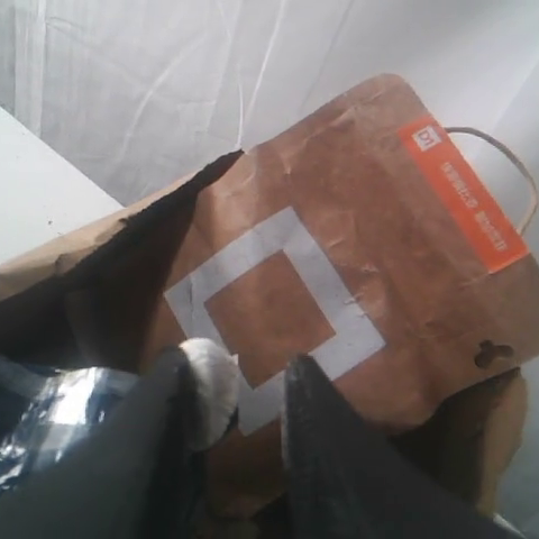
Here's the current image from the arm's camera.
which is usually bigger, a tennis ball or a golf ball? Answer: A tennis ball is bigger than a golf ball.
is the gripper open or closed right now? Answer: partly open
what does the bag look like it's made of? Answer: It looks like it's made of brown paper.
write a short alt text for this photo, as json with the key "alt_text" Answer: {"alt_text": "A robot gripper in front of a creased brown bag with a pale square outline and an orange label."}
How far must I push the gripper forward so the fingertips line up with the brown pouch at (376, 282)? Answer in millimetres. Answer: ~91mm
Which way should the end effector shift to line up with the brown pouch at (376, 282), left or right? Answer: right
